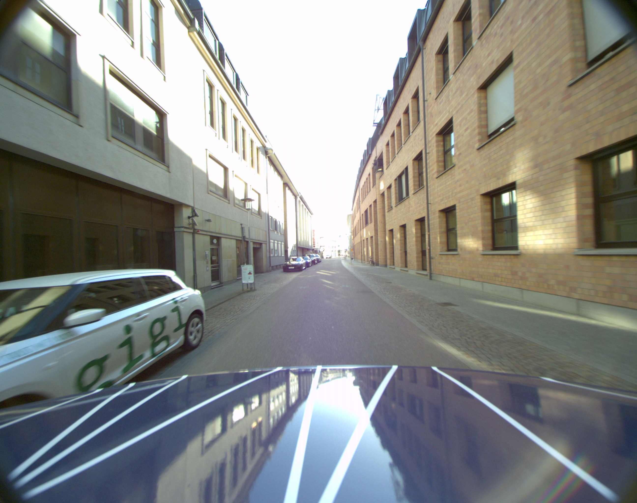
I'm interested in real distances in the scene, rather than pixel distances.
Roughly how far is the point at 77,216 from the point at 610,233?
41.6 ft

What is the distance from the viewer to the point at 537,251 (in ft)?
19.1

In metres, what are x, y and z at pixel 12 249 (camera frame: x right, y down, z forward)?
(-6.28, -0.09, 4.58)

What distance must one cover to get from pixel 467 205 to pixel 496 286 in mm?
3183

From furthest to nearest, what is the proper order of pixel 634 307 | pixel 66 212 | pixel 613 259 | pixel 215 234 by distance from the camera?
pixel 215 234
pixel 66 212
pixel 613 259
pixel 634 307

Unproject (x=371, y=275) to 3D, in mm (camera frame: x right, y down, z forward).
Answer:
(3942, 1603, 16931)

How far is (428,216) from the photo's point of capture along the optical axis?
11613 mm

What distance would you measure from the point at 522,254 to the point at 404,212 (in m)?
9.80

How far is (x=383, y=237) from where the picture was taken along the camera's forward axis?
73.6 ft

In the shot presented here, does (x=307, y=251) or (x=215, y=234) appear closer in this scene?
(x=215, y=234)

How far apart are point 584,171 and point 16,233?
12.2m

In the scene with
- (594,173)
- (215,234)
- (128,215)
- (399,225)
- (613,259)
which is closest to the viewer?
(613,259)

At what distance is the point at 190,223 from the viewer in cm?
985

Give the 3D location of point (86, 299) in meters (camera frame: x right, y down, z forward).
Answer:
(-2.56, 0.50, 2.45)

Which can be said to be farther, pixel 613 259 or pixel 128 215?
pixel 128 215

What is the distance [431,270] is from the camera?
1173 centimetres

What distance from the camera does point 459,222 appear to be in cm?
920

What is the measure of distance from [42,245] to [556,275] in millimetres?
11984

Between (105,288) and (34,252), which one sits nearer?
(105,288)

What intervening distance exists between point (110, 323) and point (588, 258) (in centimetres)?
872

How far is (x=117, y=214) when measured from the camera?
6.89 m

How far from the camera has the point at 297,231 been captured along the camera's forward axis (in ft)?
125

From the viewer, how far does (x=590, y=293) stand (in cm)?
467
